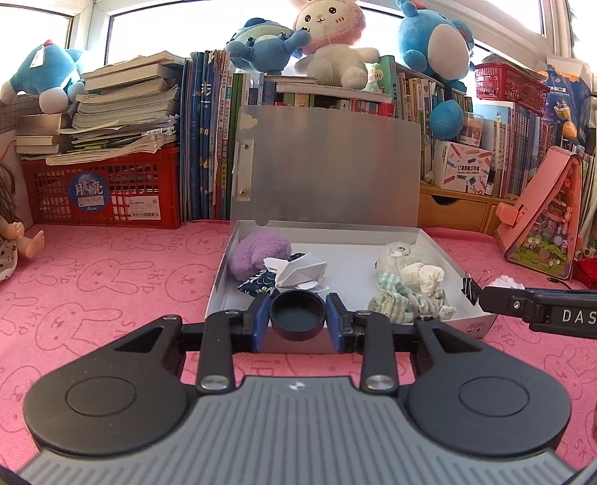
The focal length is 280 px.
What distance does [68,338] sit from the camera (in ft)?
0.640

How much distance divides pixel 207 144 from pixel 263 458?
1.476 ft

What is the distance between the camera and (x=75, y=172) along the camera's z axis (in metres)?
0.387

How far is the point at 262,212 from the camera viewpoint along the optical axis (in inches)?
17.47

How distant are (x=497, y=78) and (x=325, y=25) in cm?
41.5

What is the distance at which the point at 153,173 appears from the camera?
1.342ft

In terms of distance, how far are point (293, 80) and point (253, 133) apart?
11.8 centimetres

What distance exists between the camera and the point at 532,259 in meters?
0.405

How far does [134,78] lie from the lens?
329 mm

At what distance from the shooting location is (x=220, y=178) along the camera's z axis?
453 millimetres

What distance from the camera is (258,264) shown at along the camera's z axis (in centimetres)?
29.4

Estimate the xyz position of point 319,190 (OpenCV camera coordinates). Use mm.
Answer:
(34, -73, 454)

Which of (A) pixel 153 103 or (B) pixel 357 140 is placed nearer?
(A) pixel 153 103

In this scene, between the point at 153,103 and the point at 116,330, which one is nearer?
the point at 116,330

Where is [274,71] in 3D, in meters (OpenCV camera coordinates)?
(-0.044, -0.300, 0.448)

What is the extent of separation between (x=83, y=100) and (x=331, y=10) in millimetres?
500

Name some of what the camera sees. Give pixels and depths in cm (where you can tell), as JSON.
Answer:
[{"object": "dark blue patterned cloth", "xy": [261, 285]}, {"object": "open grey box", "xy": [437, 251], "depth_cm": 38.1}, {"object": "small black cap", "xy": [297, 315], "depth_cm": 13.7}]

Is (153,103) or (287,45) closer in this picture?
(153,103)
